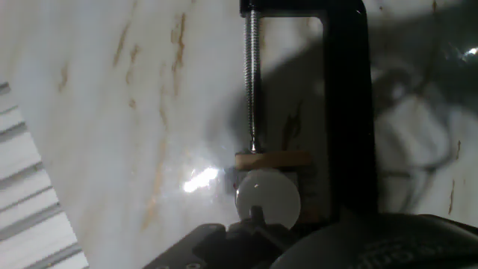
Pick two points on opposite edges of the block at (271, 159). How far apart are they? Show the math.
Physical size ≈ 7.7 cm
Endpoints: (236, 162), (312, 157)
Apparent size = √((312 − 236)² + (162 − 157)²) = 76 px
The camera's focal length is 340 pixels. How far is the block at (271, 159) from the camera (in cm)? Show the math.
Distance = focal length × physical size ÷ apparent size = 340 × 7.7 ÷ 76 = 34.4 cm
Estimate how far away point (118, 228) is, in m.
0.346
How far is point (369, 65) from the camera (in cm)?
35.3
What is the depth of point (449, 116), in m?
0.358
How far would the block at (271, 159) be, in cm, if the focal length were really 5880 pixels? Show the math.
Distance = focal length × physical size ÷ apparent size = 5880 × 7.7 ÷ 76 = 595.7 cm
